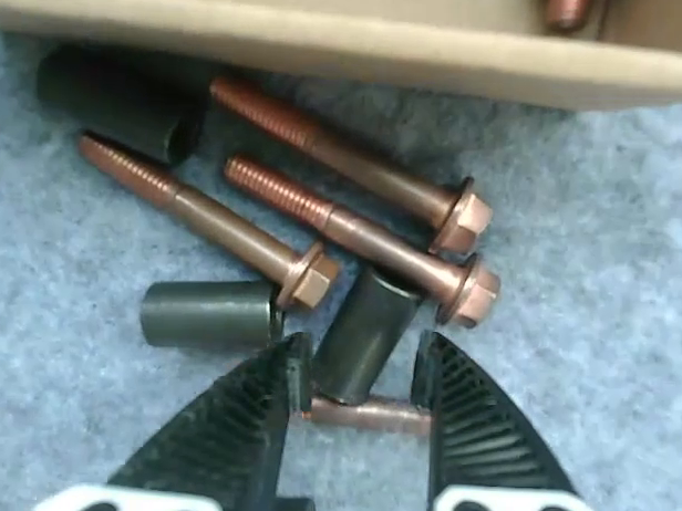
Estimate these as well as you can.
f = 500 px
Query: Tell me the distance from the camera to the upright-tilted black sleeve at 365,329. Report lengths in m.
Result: 0.124
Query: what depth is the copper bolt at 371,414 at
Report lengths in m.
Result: 0.134
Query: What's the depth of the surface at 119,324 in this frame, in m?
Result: 0.148
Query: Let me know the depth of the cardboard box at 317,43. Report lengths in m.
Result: 0.075
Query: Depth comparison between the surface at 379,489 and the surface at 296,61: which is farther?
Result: surface at 379,489
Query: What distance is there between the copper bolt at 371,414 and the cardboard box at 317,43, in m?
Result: 0.096
